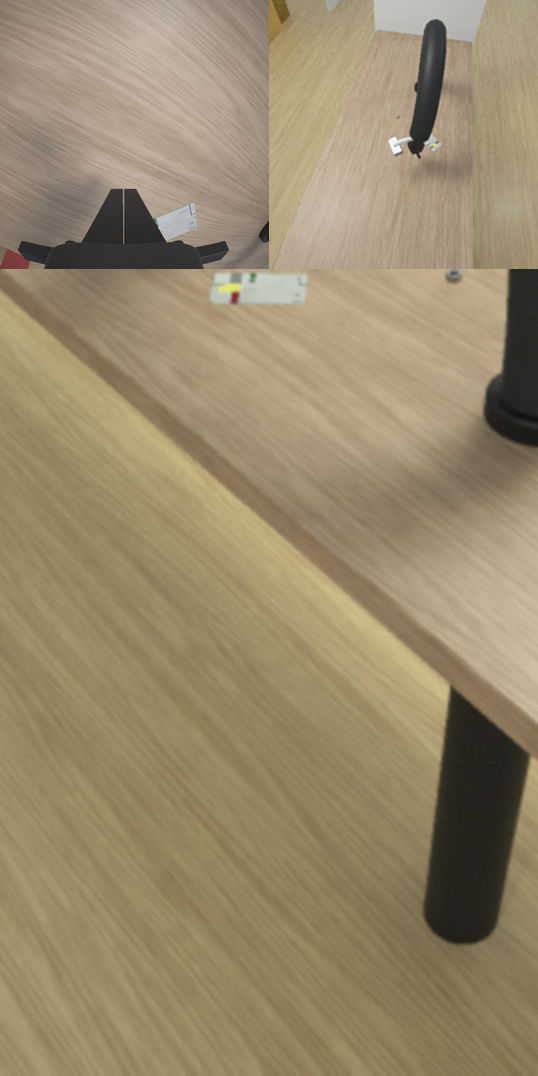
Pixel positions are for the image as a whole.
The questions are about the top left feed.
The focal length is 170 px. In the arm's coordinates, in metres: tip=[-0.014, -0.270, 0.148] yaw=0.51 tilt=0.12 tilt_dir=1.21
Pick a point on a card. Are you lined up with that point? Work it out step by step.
Card: at (177, 221)
Where the gripper would land: (117, 154)
Offset right in the image: about 0.070 m
Offset up in the image: about -0.093 m
Image right, in the arm's axes = (cos(yaw), sin(yaw)) = (cos(0.51), sin(0.51)) = (0.873, 0.488)
Image up, in the arm's axes = (-sin(yaw), cos(yaw)) = (-0.488, 0.873)
Move = offset right * image right + offset up * image up = 0.070 * (0.873, 0.488) + (-0.093) * (-0.488, 0.873) = (0.106, -0.047) m
New position = tip + move = (-0.014, -0.270) + (0.106, -0.047) = (0.092, -0.317) m
Length of the move = sqrt(0.106^2 + (-0.047)^2) = 0.116 m
Lined up (within 0.02 m)? 0.116 >= 0.02, so no
